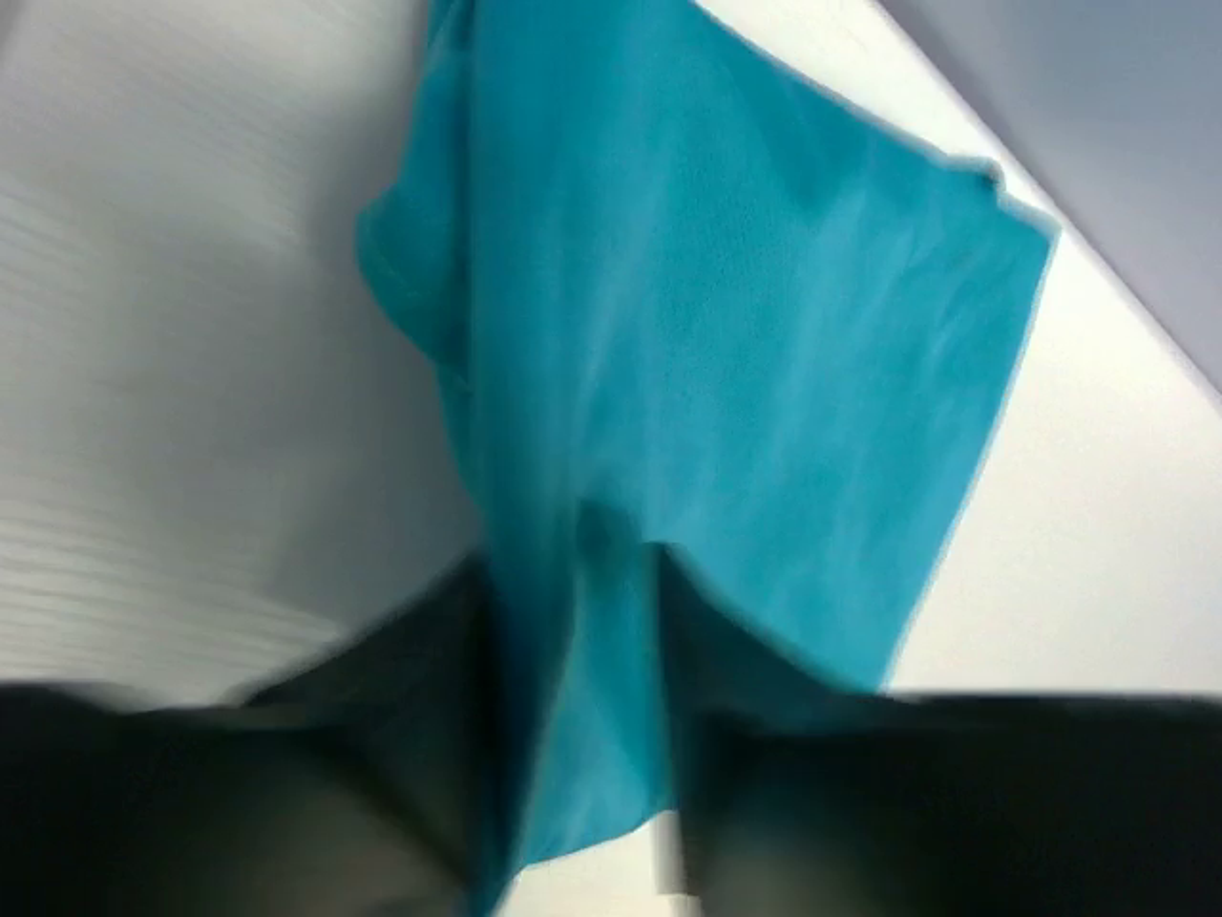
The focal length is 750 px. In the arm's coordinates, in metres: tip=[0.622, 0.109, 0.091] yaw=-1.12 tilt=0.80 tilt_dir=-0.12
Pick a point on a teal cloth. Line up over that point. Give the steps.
Teal cloth: pixel (718, 316)
Where the gripper would land: (477, 480)
Error right in the picture ≈ 0.066 m
Error up in the picture ≈ 0.044 m
Picture right, in the arm's axes = (cos(yaw), sin(yaw)) = (cos(-1.12), sin(-1.12)) = (0.436, -0.900)
Picture up, in the arm's axes = (-sin(yaw), cos(yaw)) = (0.900, 0.436)
Move = error right × picture right + error up × picture up = 0.066 × (0.436, -0.900) + 0.044 × (0.900, 0.436) = (0.068, -0.040) m
Goal = tip + move = (0.622, 0.109) + (0.068, -0.040) = (0.690, 0.069) m
Distance to move = √(0.068² + (-0.040)²) = 0.079 m
Lined up before the move (within 0.02 m)? 0.079 ≥ 0.02, so no
